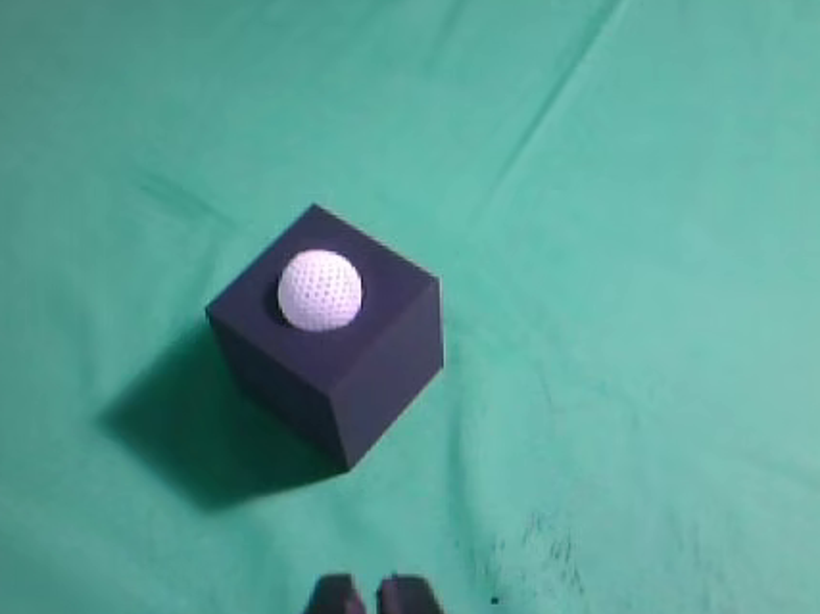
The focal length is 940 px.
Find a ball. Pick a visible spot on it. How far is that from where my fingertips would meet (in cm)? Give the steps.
Where the fingertips would meet: at (361, 567), depth ≈ 12.1 cm
Ball: at (323, 290), depth ≈ 43.8 cm
Ahead = object depth − fingertip depth = 43.8 − 12.1 = 31.7 cm
Right of the fingertips ≈ -2.1 cm
Down from the fingertips ≈ -6.3 cm
Straight-line distance = √(ahead² + right² + down²) = √(31.7² + (-2.1)² + (-6.3)²) = 32.4 cm
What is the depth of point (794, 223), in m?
0.550
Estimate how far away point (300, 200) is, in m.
0.596
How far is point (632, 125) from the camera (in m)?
0.601
